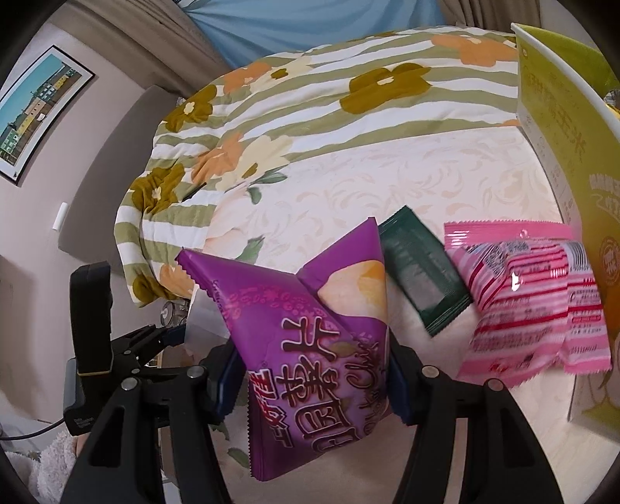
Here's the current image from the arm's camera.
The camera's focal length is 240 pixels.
Q: What's the z-distance of the point at (155, 317) from the camera (centimeters)? Roughly is fine. Reply in plain English.
A: Along the camera's viewing axis, the point at (155, 317) is 105 centimetres out.
Q: Camera distance of the point at (305, 312) (centimeters)? Roughly is fine. Reply in plain English.
A: From the lens, the point at (305, 312) is about 9 centimetres away.
Q: Would you say the point at (149, 97) lies more than 200 centimetres from where the camera is? (Y/N)
A: N
